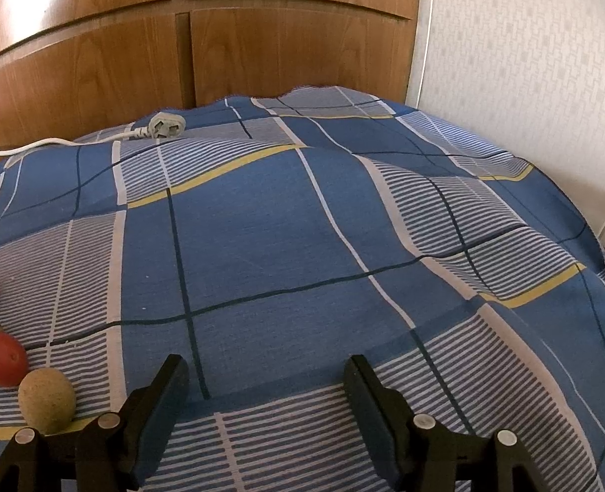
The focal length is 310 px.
What depth does the camera see pixel <348, 82> at in inches? Use a full sentence.
Seen from the camera, pixel <348, 82> lies at a depth of 17.8 inches.
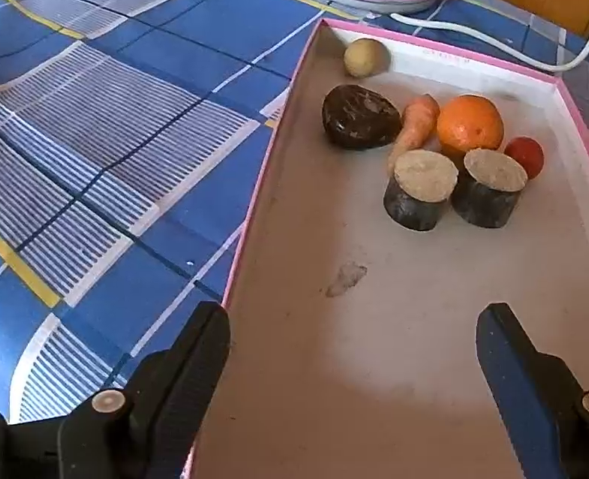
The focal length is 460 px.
What depth does the camera see pixel <573, 5> at in inches? Use a full sentence.
Seen from the camera, pixel <573, 5> lies at a depth of 16.3 inches.
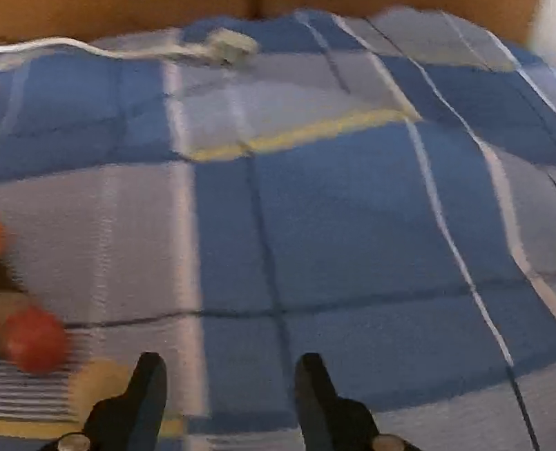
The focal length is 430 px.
What depth does the camera see pixel <107, 161> at in inches? Use a full sentence.
Seen from the camera, pixel <107, 161> lies at a depth of 9.2 inches.
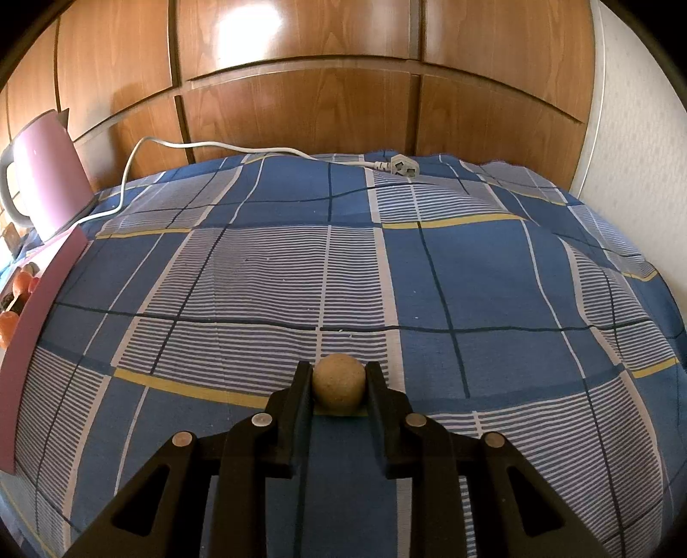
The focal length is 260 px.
What depth does the camera see pixel <405, 231> at in inches? Use a full sentence.
Seen from the camera, pixel <405, 231> lies at a depth of 8.3 inches.
